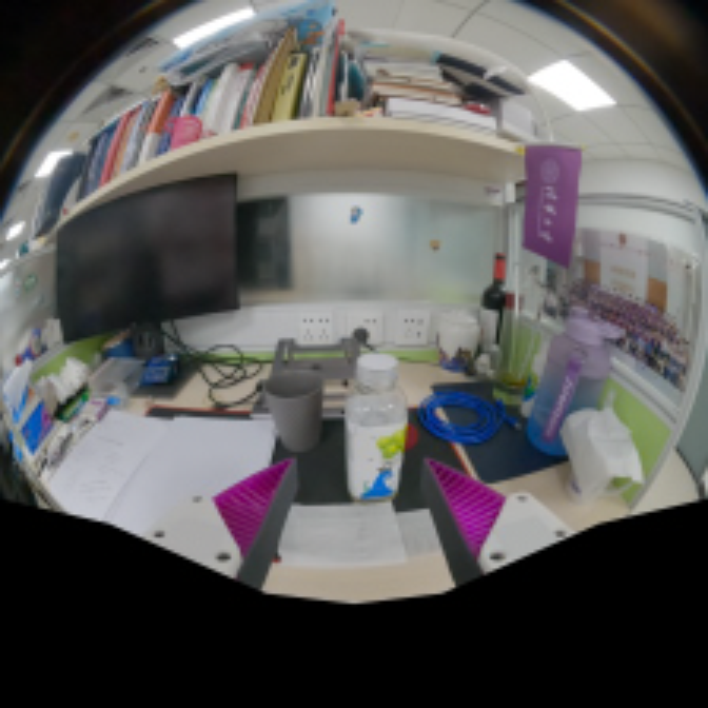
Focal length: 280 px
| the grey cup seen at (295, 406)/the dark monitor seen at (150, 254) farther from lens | dark monitor |
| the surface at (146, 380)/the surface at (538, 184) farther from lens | surface at (146, 380) |
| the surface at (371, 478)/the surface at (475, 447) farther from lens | surface at (475, 447) |
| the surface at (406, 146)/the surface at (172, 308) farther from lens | surface at (172, 308) |
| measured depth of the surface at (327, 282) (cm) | 64.1 |
